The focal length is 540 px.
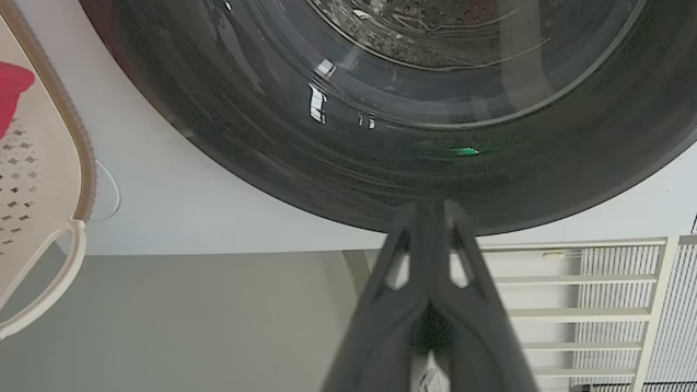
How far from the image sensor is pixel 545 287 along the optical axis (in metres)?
2.034

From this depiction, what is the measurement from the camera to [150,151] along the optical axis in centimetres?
46.9

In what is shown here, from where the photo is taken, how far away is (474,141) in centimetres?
43.8

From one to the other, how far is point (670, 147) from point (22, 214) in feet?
1.759

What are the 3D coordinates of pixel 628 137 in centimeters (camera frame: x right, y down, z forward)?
(21.5, -4.4, 37.6)

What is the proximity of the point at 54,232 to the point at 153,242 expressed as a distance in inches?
3.07

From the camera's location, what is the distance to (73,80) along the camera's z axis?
0.449 metres

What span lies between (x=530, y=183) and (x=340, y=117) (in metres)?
0.168

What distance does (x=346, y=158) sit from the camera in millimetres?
461

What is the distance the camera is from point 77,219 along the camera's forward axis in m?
0.503

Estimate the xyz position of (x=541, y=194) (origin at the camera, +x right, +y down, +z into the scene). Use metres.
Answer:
(0.161, 0.000, 0.426)

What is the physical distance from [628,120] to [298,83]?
0.854 ft

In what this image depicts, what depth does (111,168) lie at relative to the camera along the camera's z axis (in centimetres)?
48.8

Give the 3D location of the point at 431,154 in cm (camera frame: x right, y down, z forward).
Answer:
(7.2, -3.5, 45.2)

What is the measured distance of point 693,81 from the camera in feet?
1.119

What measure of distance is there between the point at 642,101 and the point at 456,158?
6.17 inches

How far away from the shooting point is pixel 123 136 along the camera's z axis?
46.7 centimetres

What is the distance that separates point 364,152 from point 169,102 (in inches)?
6.10
